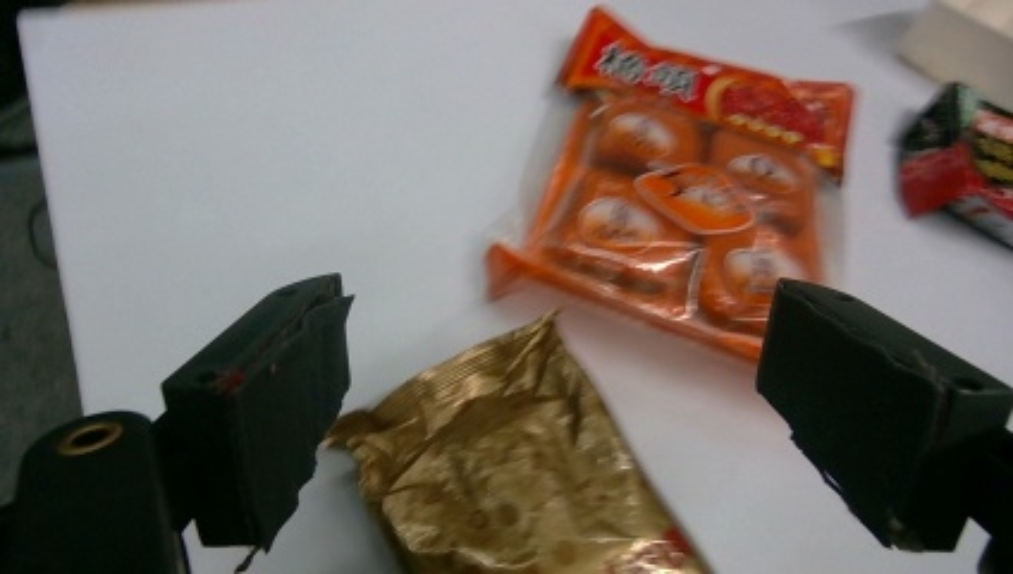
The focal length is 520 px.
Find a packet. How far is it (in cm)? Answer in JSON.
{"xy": [672, 226], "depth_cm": 23.6}
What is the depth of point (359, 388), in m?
0.191
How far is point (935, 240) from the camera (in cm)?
30.4
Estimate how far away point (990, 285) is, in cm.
28.7
